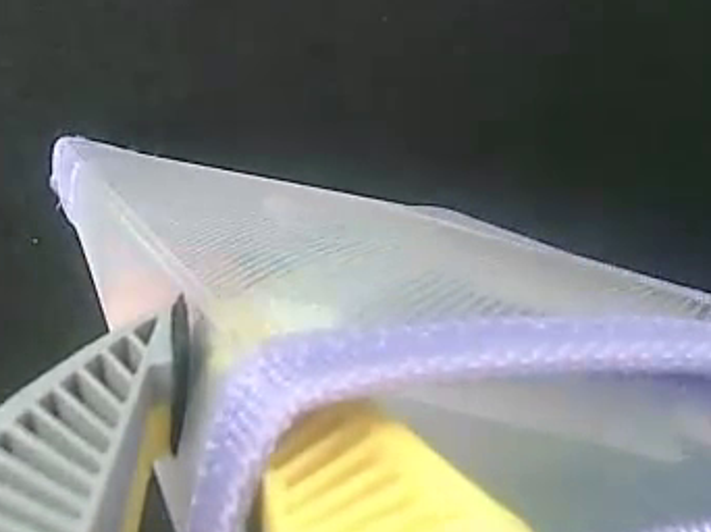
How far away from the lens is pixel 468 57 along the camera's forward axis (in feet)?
1.122

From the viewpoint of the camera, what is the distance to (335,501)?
0.313 ft

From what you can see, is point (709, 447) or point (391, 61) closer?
point (709, 447)

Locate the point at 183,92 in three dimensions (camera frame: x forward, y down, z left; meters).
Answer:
(0.330, -0.062, 0.061)

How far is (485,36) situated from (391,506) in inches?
10.84

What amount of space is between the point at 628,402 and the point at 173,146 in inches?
8.32

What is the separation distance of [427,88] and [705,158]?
10.4 centimetres

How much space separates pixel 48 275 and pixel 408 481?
0.246 m

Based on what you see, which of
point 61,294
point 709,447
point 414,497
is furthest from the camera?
point 61,294

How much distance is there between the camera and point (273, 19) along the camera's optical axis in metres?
0.336

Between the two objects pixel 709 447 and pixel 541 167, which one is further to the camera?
pixel 541 167

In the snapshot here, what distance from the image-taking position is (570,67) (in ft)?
1.132

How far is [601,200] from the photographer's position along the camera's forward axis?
0.339 m

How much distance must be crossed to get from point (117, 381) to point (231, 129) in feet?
0.726

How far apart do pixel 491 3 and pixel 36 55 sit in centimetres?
16.7

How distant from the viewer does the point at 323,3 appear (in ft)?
1.111

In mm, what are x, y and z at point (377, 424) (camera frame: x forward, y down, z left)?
(109, 18, -2)

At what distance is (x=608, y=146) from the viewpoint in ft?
1.126

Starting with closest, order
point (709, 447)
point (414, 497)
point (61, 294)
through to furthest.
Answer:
point (414, 497), point (709, 447), point (61, 294)

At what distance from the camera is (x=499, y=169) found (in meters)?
0.337

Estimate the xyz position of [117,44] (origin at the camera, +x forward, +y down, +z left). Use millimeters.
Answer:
(329, -79, 86)

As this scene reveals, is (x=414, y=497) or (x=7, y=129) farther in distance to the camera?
(x=7, y=129)

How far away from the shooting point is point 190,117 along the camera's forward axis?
1.078 ft
